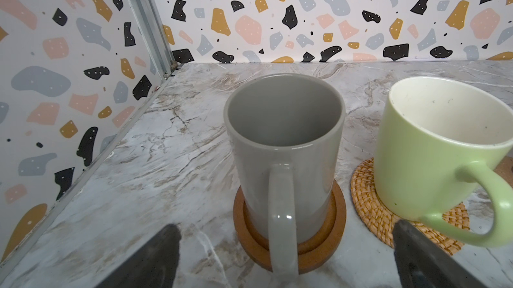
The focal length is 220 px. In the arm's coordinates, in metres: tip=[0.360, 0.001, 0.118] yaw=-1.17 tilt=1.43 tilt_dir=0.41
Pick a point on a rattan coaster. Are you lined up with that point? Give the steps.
Rattan coaster: pixel (380, 220)
Going straight down, the gripper lands at: (285, 265)
Error right in the picture ≈ 0.088 m
Error up in the picture ≈ 0.066 m
Picture right, in the arm's axes = (cos(yaw), sin(yaw)) = (cos(-1.17), sin(-1.17)) = (0.390, -0.921)
Picture up, in the arm's axes = (-sin(yaw), cos(yaw)) = (0.921, 0.390)
Move = error right × picture right + error up × picture up = 0.088 × (0.390, -0.921) + 0.066 × (0.921, 0.390) = (0.095, -0.055) m
New position = tip + move = (0.360, 0.001) + (0.095, -0.055) = (0.455, -0.054) m
Length of the move = √(0.095² + (-0.055)²) = 0.110 m
Lined up (within 0.02 m)? 0.110 ≥ 0.02, so no
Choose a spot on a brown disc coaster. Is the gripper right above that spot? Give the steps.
Brown disc coaster: pixel (315, 251)
Going straight down, the gripper lands at: (285, 265)
Error right in the picture ≈ 0.023 m
Error up in the picture ≈ 0.039 m
Picture right, in the arm's axes = (cos(yaw), sin(yaw)) = (cos(-1.17), sin(-1.17)) = (0.390, -0.921)
Picture up, in the arm's axes = (-sin(yaw), cos(yaw)) = (0.921, 0.390)
Move = error right × picture right + error up × picture up = 0.023 × (0.390, -0.921) + 0.039 × (0.921, 0.390) = (0.045, -0.006) m
New position = tip + move = (0.360, 0.001) + (0.045, -0.006) = (0.405, -0.005) m
Length of the move = √(0.045² + (-0.006)²) = 0.045 m
Lined up (within 0.02 m)? 0.045 ≥ 0.02, so no
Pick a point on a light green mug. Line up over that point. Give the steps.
Light green mug: pixel (470, 137)
Going straight down, the gripper lands at: (285, 265)
Error right in the picture ≈ 0.157 m
Error up in the picture ≈ 0.090 m
Picture right, in the arm's axes = (cos(yaw), sin(yaw)) = (cos(-1.17), sin(-1.17)) = (0.390, -0.921)
Picture up, in the arm's axes = (-sin(yaw), cos(yaw)) = (0.921, 0.390)
Move = error right × picture right + error up × picture up = 0.157 × (0.390, -0.921) + 0.090 × (0.921, 0.390) = (0.144, -0.109) m
New position = tip + move = (0.360, 0.001) + (0.144, -0.109) = (0.504, -0.108) m
Length of the move = √(0.144² + (-0.109)²) = 0.181 m
Lined up before moving (within 0.02 m)? 0.181 ≥ 0.02, so no
